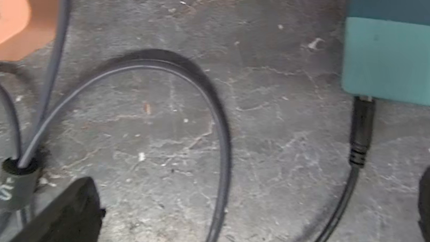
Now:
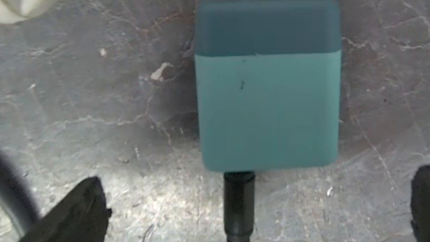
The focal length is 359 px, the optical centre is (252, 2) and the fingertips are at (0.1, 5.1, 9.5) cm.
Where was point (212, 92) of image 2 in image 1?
[356, 40]
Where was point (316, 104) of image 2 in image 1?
[423, 60]
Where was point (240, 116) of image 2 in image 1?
[372, 59]
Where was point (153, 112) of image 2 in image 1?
[307, 69]
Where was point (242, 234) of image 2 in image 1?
[362, 146]
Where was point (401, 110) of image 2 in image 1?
out of view
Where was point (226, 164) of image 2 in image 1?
[361, 91]
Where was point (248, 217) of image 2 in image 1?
[367, 134]
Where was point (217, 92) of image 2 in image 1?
[359, 40]
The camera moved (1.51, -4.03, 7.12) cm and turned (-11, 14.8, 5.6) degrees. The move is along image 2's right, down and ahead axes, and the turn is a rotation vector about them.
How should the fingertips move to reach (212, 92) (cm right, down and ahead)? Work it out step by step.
In image 1: (356, 40)
Lens distortion: small
Corrected for the turn = (356, 40) rotated by (11, -14.8, -5.6) degrees = (260, -35)
Shift in y = -35 - 92 = -127 px
Pixels from centre = -35 - 2 = -37 px
Depth = (focal length × move down - pixels from centre × move ahead) / shift = (359 × (-4.03) - (-37) × 7.12) / (-127) = (-1446.77 - (-263.44)) / (-127) = -1183.33 / (-127) = 9.3 cm
Right of the camera ≈ -1.0 cm
Down from the camera ≈ 2.2 cm
Offset = (right, down, depth) - fingertips = (-1.0, 2.2, 9.3) - (0.1, 5.1, 9.5) = (-1.1, -2.9, -0.2) cm
Between the fingers? no
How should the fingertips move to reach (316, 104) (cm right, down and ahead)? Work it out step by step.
In image 1: (423, 60)
Lens distortion: small
Corrected for the turn = (423, 60) rotated by (11, -14.8, -5.6) degrees = (320, -23)
Shift in y = -23 - 104 = -127 px
Pixels from centre = -23 - 2 = -25 px
Depth = (focal length × move down - pixels from centre × move ahead) / shift = (359 × (-4.03) - (-25) × 7.12) / (-127) = (-1446.77 - (-178)) / (-127) = -1268.77 / (-127) = 10.0 cm
Right of the camera ≈ 1.8 cm
Down from the camera ≈ 2.6 cm
Offset = (right, down, depth) - fingertips = (1.8, 2.6, 10.0) - (0.1, 5.1, 9.5) = (1.7, -2.5, 0.5) cm
Between the fingers? no
